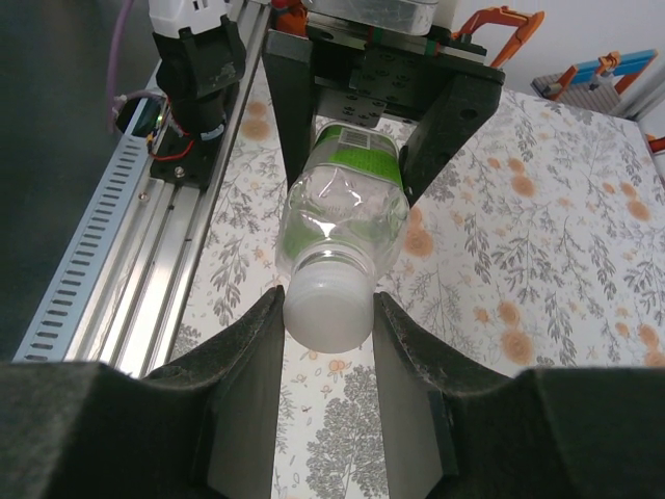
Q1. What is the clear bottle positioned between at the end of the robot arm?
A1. Two dark gripper jaws

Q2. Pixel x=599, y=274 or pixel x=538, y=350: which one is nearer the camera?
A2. pixel x=538, y=350

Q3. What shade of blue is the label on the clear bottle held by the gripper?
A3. Green

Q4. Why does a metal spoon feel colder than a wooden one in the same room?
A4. Metal conducts heat away from your hand faster than wood does.

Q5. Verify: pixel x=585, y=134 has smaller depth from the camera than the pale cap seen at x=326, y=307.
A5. Nope.

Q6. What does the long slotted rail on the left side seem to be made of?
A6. It seems to be made of metal, probably aluminium.

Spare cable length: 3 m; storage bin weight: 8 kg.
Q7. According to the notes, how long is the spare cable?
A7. 3 m

